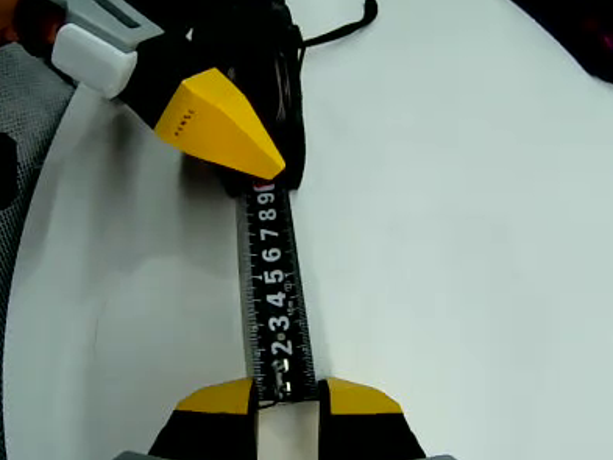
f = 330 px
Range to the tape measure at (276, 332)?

Approximately 113 mm.

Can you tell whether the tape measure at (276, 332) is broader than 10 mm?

Yes.

